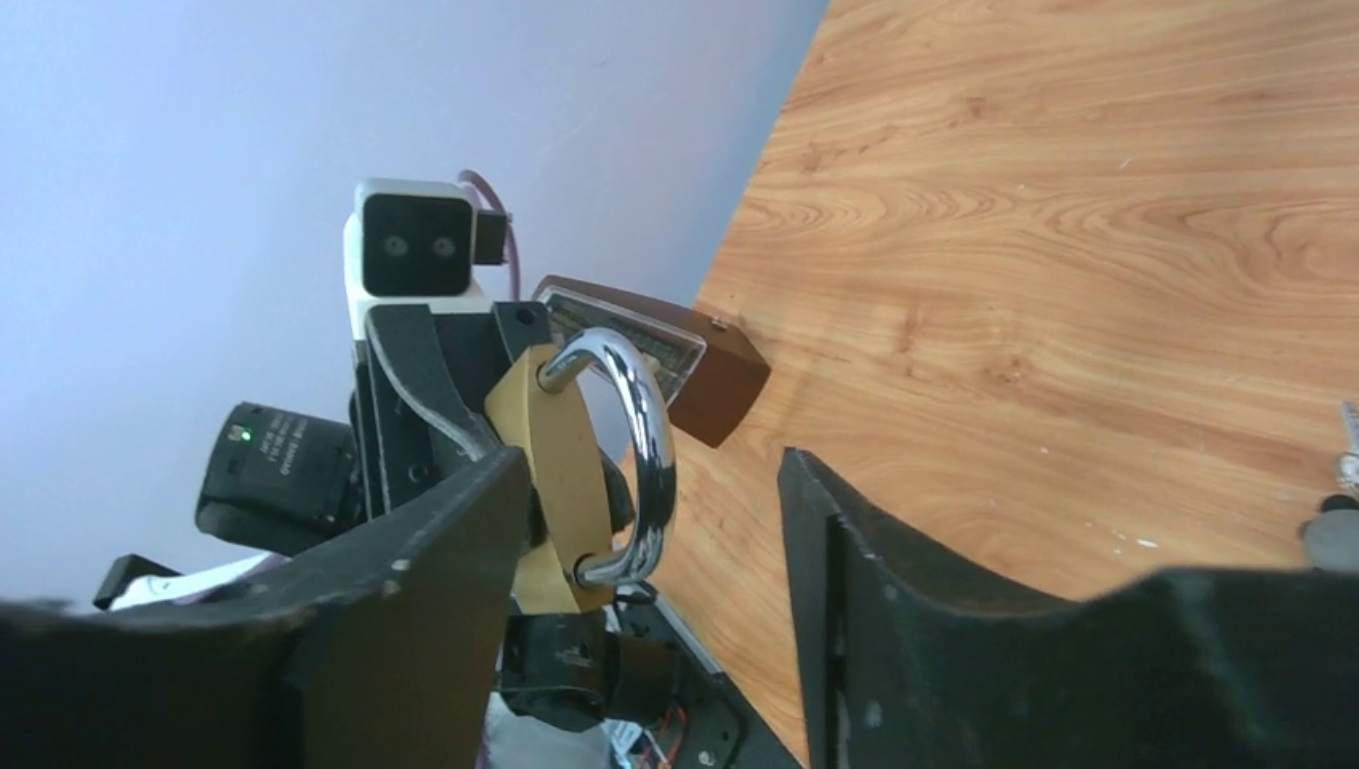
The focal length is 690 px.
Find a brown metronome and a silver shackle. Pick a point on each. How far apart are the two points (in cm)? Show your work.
Brown metronome: at (710, 367), depth ≈ 58.7 cm
Silver shackle: at (621, 567), depth ≈ 15.8 cm
Offset in the image plane ≈ 7.0 cm
Depth offset = 58.7 - 15.8 = 42.9 cm
Total distance = √(offset in the image plane² + depth offset²) = √(7.0² + 42.9²) = 43.5 cm
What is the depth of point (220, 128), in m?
0.603
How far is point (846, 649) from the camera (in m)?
0.082
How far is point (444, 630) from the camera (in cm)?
9.7
